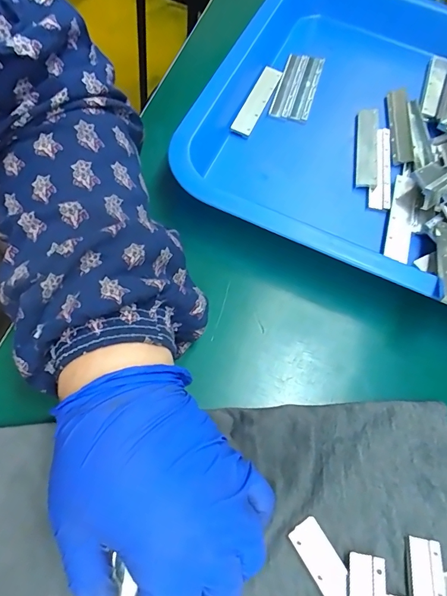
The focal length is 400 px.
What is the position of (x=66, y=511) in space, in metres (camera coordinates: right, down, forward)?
(-0.064, 0.087, 0.162)

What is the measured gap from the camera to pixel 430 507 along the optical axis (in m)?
0.222

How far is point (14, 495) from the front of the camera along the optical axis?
20.6cm

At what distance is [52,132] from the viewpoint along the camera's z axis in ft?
0.710

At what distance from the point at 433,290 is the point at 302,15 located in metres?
0.333

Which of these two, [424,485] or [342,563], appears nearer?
[342,563]

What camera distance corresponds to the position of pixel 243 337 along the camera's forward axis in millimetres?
257

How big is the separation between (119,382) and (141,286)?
0.047 meters

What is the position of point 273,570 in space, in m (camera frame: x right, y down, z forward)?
(0.025, 0.139, 0.204)

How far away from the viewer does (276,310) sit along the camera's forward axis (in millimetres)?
270

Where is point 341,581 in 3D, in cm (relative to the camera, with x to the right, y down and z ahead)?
(5.9, 14.2, 20.1)

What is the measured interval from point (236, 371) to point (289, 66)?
0.951ft

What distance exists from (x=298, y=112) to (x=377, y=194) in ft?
0.317

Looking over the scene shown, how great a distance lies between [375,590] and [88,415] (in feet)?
0.531

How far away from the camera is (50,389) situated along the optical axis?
0.205 metres

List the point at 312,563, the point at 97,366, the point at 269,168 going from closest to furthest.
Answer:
the point at 97,366 < the point at 312,563 < the point at 269,168

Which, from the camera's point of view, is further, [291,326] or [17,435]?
[291,326]

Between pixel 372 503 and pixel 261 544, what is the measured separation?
0.073 metres

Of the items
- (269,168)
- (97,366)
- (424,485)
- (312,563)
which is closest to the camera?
(97,366)

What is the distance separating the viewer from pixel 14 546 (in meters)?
0.197

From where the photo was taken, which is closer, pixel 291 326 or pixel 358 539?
pixel 358 539

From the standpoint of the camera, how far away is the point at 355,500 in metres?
0.221

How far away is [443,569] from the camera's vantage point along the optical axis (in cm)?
20.6
